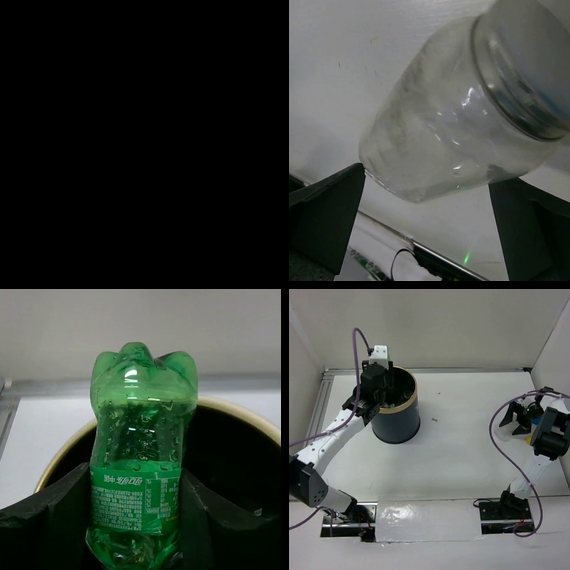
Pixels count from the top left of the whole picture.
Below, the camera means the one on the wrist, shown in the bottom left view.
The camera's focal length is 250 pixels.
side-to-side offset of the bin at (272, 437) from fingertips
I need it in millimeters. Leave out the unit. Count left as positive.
-110
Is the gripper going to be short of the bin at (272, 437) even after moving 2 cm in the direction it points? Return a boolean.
true
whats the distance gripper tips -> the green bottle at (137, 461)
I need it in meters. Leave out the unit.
0.027
